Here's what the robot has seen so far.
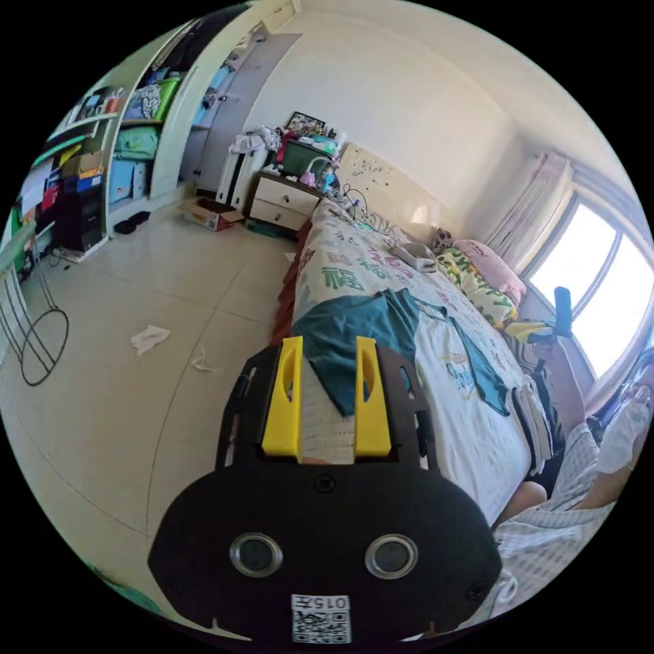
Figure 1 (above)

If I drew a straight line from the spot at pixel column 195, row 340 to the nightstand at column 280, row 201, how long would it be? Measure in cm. About 122 centimeters.
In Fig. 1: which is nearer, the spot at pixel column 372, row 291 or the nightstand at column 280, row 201 The spot at pixel column 372, row 291.
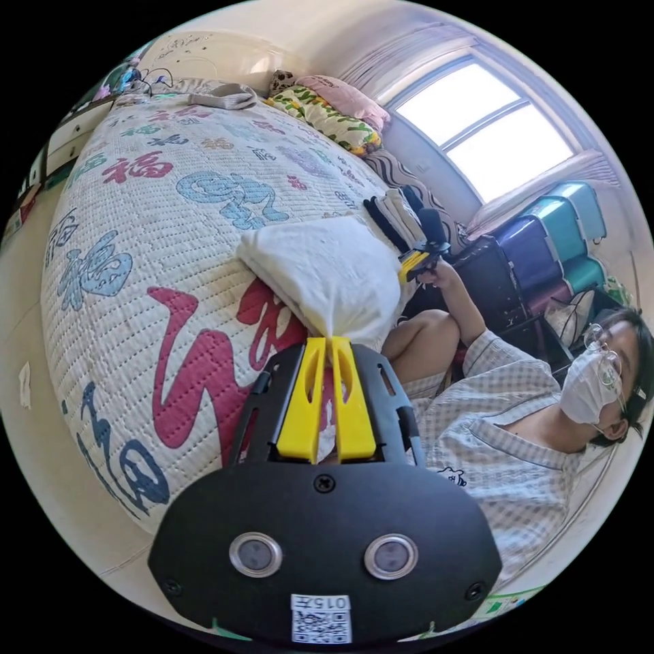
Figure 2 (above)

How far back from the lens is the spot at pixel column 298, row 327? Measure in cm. About 17 centimeters.
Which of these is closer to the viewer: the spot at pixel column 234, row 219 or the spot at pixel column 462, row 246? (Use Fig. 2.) The spot at pixel column 234, row 219.
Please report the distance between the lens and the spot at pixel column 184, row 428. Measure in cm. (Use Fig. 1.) About 41 centimeters.
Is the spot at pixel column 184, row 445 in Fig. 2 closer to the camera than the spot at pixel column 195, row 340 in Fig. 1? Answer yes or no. Yes.
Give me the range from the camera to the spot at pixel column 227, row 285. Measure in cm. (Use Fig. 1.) About 85 centimeters.
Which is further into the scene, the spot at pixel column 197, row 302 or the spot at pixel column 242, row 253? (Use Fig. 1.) The spot at pixel column 242, row 253.
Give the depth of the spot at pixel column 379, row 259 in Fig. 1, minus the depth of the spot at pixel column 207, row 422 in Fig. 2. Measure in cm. 60 centimeters.
